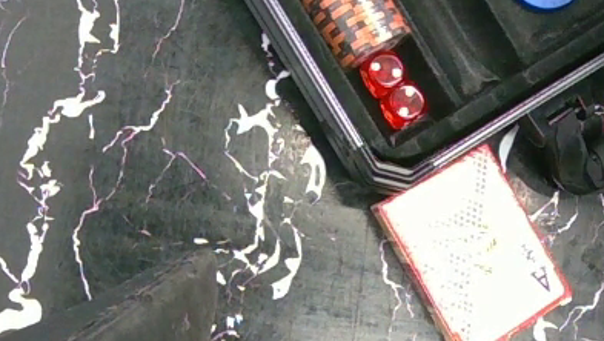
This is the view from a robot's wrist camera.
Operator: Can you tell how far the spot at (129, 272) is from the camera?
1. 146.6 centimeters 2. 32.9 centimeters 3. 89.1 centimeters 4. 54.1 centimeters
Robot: 2. 32.9 centimeters
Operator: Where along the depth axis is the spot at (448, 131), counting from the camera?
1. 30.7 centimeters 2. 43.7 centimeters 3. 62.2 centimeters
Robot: 1. 30.7 centimeters
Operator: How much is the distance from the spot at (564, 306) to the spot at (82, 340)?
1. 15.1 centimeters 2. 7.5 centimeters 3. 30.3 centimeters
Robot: 3. 30.3 centimeters
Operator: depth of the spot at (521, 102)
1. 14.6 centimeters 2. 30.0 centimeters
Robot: 2. 30.0 centimeters
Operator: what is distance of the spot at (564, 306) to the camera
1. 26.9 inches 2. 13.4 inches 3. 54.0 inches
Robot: 2. 13.4 inches
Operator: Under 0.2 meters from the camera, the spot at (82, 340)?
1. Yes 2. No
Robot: 1. Yes
